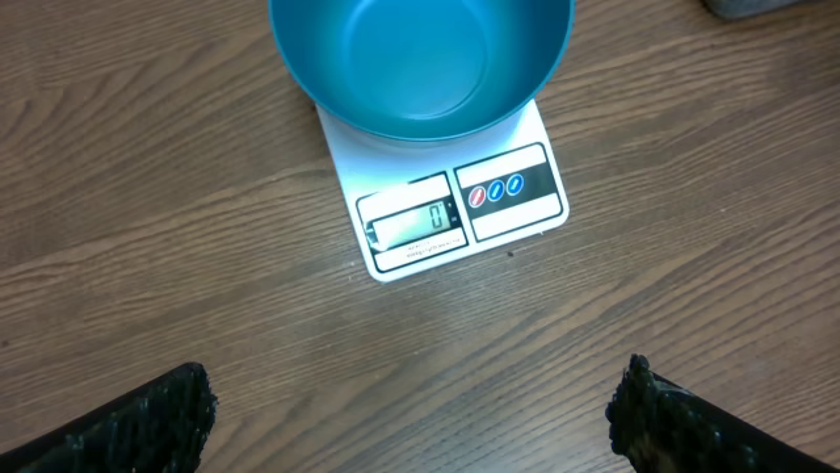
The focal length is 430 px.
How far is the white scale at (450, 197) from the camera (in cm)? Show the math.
Actual size ≈ 15.0 cm
Edges: (345, 197), (546, 135)
Apparent size = √((546 − 345)² + (197 − 135)²) = 210 px
Depth = focal length × actual size ÷ apparent size = 430 × 15.0 ÷ 210 = 30.7 cm
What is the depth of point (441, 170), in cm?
30.3
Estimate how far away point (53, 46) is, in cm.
33.0
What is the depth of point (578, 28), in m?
0.34
